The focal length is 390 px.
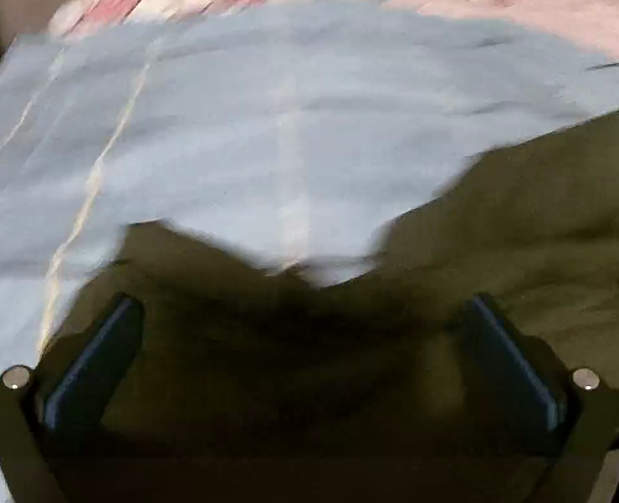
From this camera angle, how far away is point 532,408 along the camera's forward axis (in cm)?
7.3

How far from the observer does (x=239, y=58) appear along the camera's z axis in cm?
39.5

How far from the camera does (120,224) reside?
0.256 meters

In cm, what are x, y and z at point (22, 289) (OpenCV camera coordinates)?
(-19.6, 3.5, 21.9)

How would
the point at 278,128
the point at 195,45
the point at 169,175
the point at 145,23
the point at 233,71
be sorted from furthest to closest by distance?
the point at 145,23
the point at 195,45
the point at 233,71
the point at 278,128
the point at 169,175

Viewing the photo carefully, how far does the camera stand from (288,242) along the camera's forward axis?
24.9 cm

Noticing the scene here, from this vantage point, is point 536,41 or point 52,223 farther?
point 536,41

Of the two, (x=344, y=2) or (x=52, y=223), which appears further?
(x=344, y=2)

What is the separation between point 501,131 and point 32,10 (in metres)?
1.487

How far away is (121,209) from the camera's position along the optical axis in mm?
264

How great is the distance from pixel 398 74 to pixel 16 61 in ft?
1.812

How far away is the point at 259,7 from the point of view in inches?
19.11

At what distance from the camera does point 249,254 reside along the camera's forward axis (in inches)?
9.54

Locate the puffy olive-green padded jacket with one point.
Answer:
[587,264]

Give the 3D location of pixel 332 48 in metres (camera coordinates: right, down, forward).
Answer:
(0.028, -0.233, 0.410)

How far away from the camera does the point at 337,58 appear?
0.395m

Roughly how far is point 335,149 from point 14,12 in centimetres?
146.3

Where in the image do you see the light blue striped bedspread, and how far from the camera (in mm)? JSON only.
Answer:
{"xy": [236, 136], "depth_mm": 313}

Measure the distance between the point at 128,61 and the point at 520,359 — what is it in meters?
0.501
